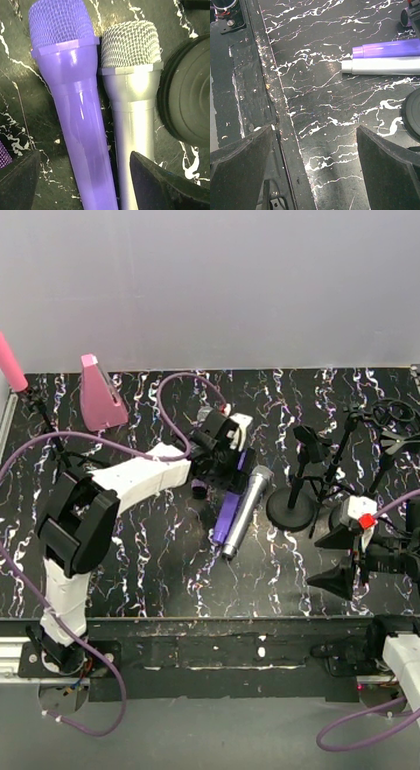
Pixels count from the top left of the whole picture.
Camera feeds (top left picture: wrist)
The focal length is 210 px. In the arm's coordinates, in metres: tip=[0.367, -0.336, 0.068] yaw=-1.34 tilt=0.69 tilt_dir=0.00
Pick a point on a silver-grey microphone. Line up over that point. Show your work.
Silver-grey microphone: pixel (134, 123)
Spot straight below the gripper: (80, 148)
Offset right in the picture ~ 0.043 m
Offset up in the picture ~ 0.020 m
Picture right, in the arm's axes = (cos(yaw), sin(yaw)) = (cos(-1.34), sin(-1.34)) = (0.229, -0.973)
Picture up, in the arm's axes = (-sin(yaw), cos(yaw)) = (0.973, 0.229)
Move = offset right * picture right + offset up * picture up = 0.043 * (0.229, -0.973) + 0.020 * (0.973, 0.229) = (0.029, -0.037) m
Target = tip + move = (0.367, -0.336) + (0.029, -0.037) = (0.396, -0.373) m
Distance to move = sqrt(0.029**2 + (-0.037)**2) = 0.047 m
Lined up to begin with (within 0.02 m)? 0.047 >= 0.02, so no
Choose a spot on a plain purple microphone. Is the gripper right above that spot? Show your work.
Plain purple microphone: pixel (80, 123)
Spot straight below the gripper: (80, 148)
Offset right in the picture ~ 0.000 m
Offset up in the picture ~ 0.021 m
Picture right, in the arm's axes = (cos(yaw), sin(yaw)) = (cos(-1.34), sin(-1.34)) = (0.229, -0.973)
Picture up, in the arm's axes = (-sin(yaw), cos(yaw)) = (0.973, 0.229)
Move = offset right * picture right + offset up * picture up = 0.000 * (0.229, -0.973) + 0.021 * (0.973, 0.229) = (0.020, 0.005) m
Target = tip + move = (0.367, -0.336) + (0.020, 0.005) = (0.387, -0.331) m
Distance to move = sqrt(0.020**2 + 0.005**2) = 0.021 m
Lined up (within 0.02 m)? 0.021 >= 0.02, so no
